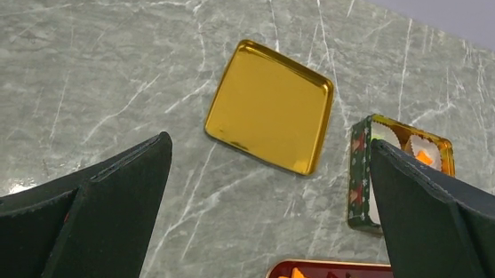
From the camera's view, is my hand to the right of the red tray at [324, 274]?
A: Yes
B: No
B
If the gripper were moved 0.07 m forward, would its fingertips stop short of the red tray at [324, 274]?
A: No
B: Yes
A
